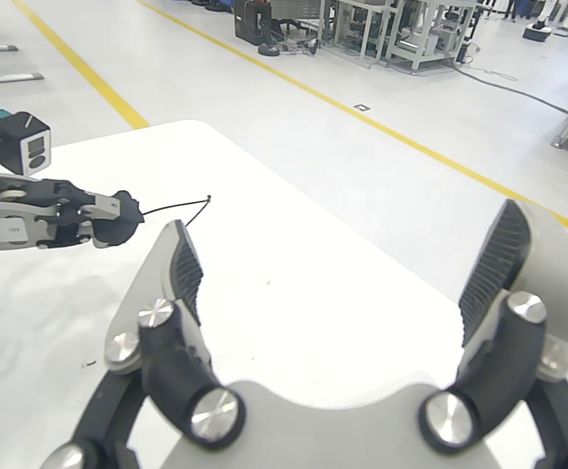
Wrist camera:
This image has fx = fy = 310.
**Question:** What is the distance between the camera and pixel x=75, y=135, in metres?
**Answer:** 1.97 m.

**Question:** Quick one: depth of pixel x=67, y=295, in metres?
**Answer:** 0.45 m.

**Question:** How far from the camera would you say pixel x=114, y=128 is, in metres?
**Answer:** 2.04 m.

**Question:** In this picture, how far from the camera is pixel x=38, y=25, in metres?
**Answer:** 3.28 m.

**Question:** Please report the distance between the lens and pixel x=241, y=181. Give it in metres.
**Answer:** 0.64 m.

**Question:** From where the camera is, is pixel x=202, y=62 the more distant one compared to pixel x=222, y=209?
**Answer:** Yep.

**Question:** How much is the distance from pixel x=38, y=25 to pixel x=67, y=295, in metres?
**Answer:** 4.15 m.

